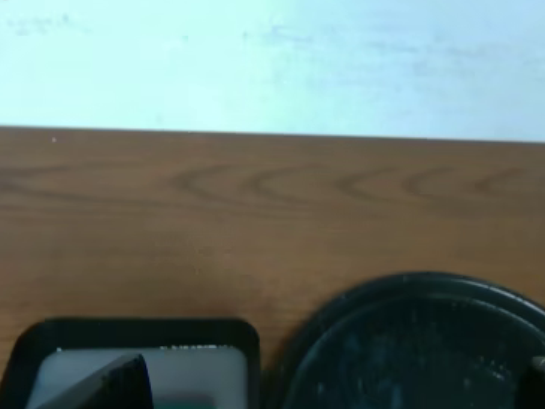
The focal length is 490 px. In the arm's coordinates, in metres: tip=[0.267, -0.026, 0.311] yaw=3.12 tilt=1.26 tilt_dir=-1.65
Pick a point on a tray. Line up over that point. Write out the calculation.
Tray: at (435, 373)
Spot straight below the gripper: below the image
Error right in the image ≈ 0.152 m
Error up in the image ≈ 0.171 m
Image right, in the arm's axes = (cos(yaw), sin(yaw)) = (cos(3.12), sin(3.12)) = (-1.000, 0.022)
Image up, in the arm's axes = (-sin(yaw), cos(yaw)) = (-0.022, -1.000)
Move = error right * image right + error up * image up = 0.152 * (-1.000, 0.022) + 0.171 * (-0.022, -1.000) = (-0.156, -0.168) m
Goal = tip + move = (0.267, -0.026) + (-0.156, -0.168) = (0.111, -0.194) m
Distance to move = sqrt((-0.156)^2 + (-0.168)^2) = 0.229 m
Lined up before the move (within 0.02 m)? 0.229 >= 0.02, so no
